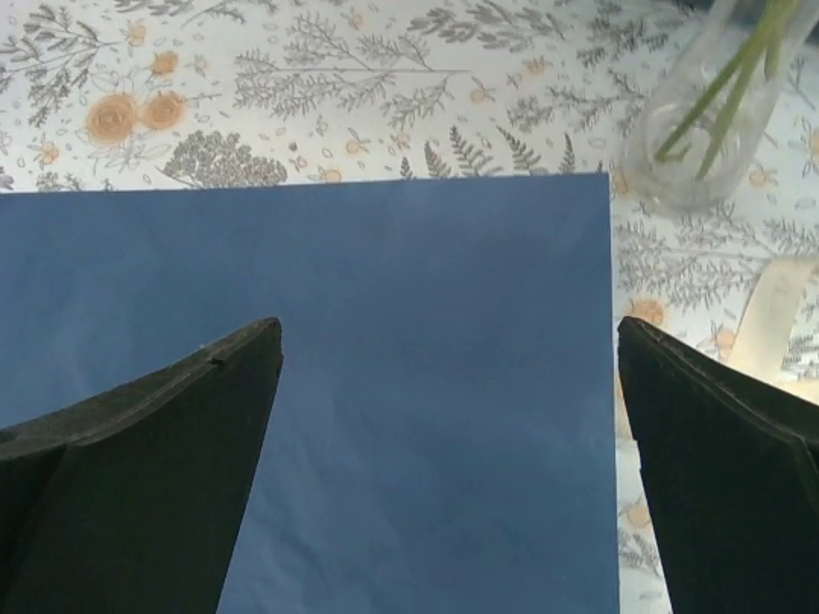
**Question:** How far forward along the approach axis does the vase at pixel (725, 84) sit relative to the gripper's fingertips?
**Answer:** 14.4 cm

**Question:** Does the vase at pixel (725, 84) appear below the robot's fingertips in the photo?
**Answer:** no

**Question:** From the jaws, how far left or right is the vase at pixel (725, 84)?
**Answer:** 12.0 cm right

